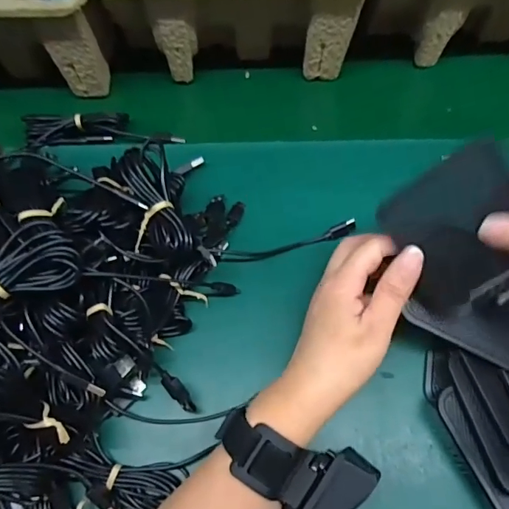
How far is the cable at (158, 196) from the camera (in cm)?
34.1
